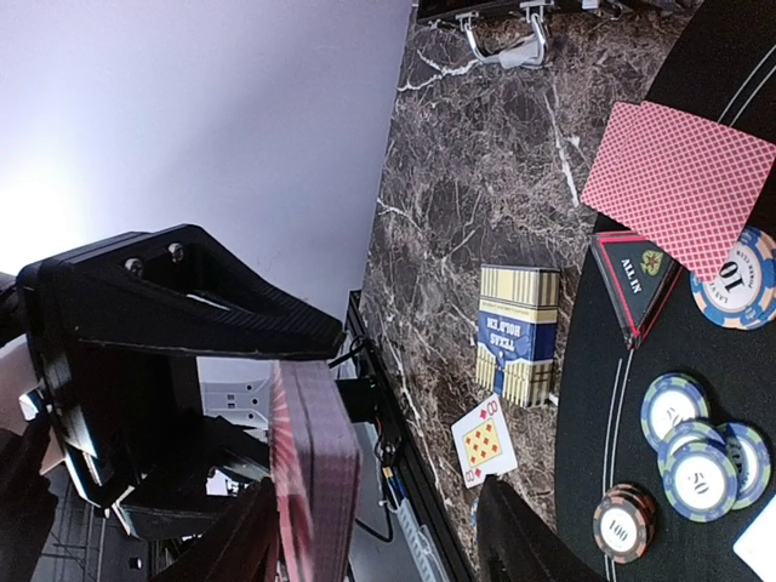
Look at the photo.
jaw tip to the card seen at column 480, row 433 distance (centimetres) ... 26.3
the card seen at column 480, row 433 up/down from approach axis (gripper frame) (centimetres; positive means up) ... -16.4
